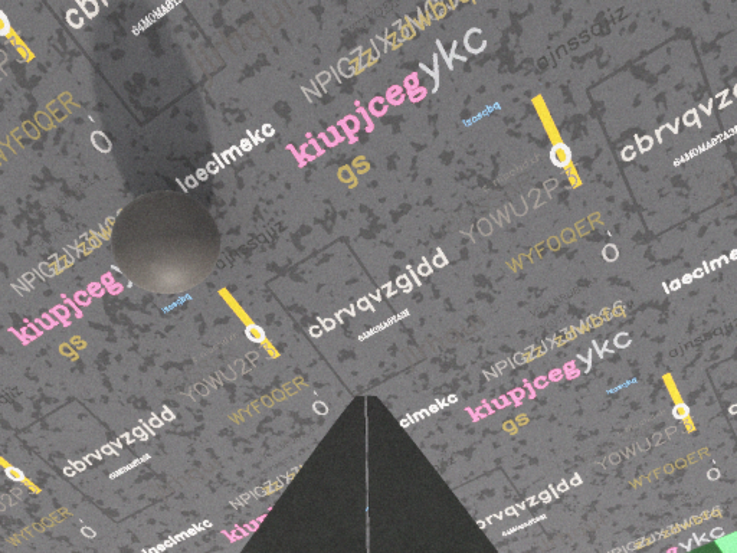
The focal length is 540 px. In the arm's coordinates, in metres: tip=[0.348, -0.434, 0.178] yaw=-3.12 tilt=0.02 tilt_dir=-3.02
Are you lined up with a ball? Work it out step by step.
Ball: at (166, 242)
Going straight down, the gripper lands at: (360, 274)
Offset right in the image ≈ -0.074 m
Offset up in the image ≈ 0.034 m
Image right, in the arm's axes = (cos(yaw), sin(yaw)) = (cos(-3.12), sin(-3.12)) = (-1.000, -0.022)
Image up, in the arm's axes = (-sin(yaw), cos(yaw)) = (0.022, -1.000)
Move = offset right × image right + offset up × image up = -0.074 × (-1.000, -0.022) + 0.034 × (0.022, -1.000) = (0.075, -0.032) m
New position = tip + move = (0.348, -0.434) + (0.075, -0.032) = (0.423, -0.466) m
Length of the move = √(0.075² + (-0.032)²) = 0.082 m
Lined up (within 0.02 m)? 0.082 ≥ 0.02, so no
